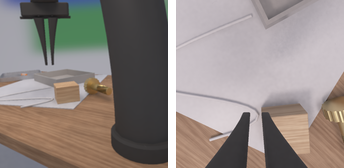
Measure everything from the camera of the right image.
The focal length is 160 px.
<question>Check whether the distance from the camera to the bolt @ (343, 114) is below 9.2 centimeters. Reply YES or NO.</question>
<answer>NO</answer>
<question>What's the 3D distance the block @ (292, 125) to point (176, 19) in centimeters? Answer in a sentence.</question>
<answer>The distance is about 21.4 centimeters.</answer>
<question>For this image, determine the depth of point (313, 100). Measure in centimeters. Answer in a sentence.</question>
<answer>It's roughly 23.9 centimeters from the lens.</answer>
<question>Please tell me the depth of the block @ (292, 125) as seen from the camera. Measure in centimeters. Tell me briefly.</question>
<answer>About 20.0 centimeters.</answer>
